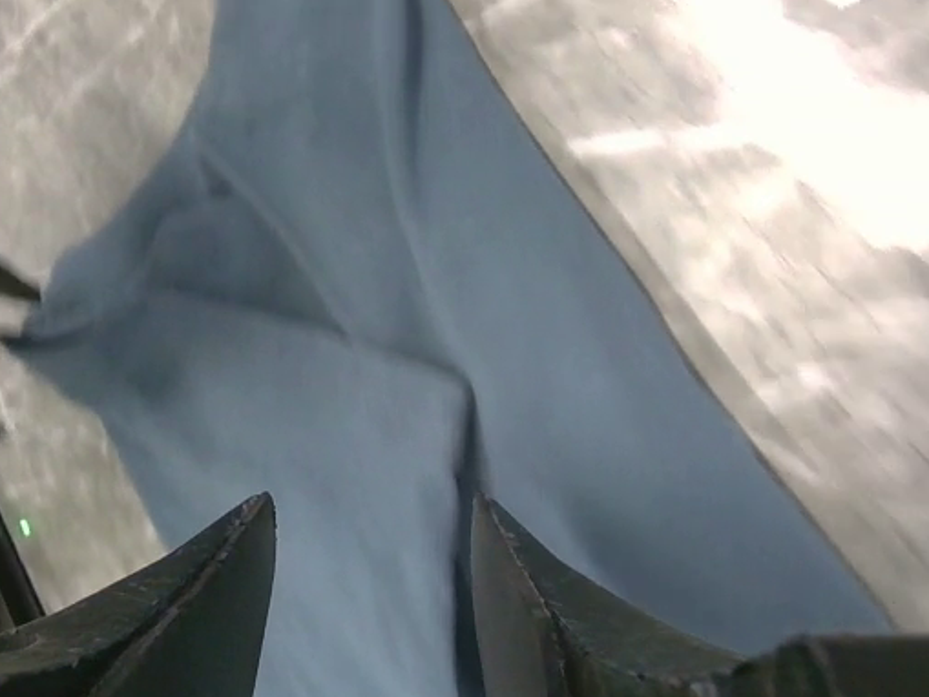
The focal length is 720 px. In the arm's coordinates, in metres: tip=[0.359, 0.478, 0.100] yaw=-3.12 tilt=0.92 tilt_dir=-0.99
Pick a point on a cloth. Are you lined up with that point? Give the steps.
Cloth: at (354, 309)
Going straight down, the gripper lands at: (532, 457)
Gap right in the picture ≈ -0.065 m
Gap up in the picture ≈ 0.044 m
Picture right, in the arm's axes = (cos(yaw), sin(yaw)) = (cos(-3.12), sin(-3.12)) = (-1.000, -0.022)
Picture up, in the arm's axes = (-sin(yaw), cos(yaw)) = (0.022, -1.000)
Move = gap right × picture right + gap up × picture up = -0.065 × (-1.000, -0.022) + 0.044 × (0.022, -1.000) = (0.066, -0.043) m
New position = tip + move = (0.359, 0.478) + (0.066, -0.043) = (0.425, 0.435) m
Distance to move = √(0.066² + (-0.043)²) = 0.079 m
Lined up (within 0.02 m)? 0.079 ≥ 0.02, so no
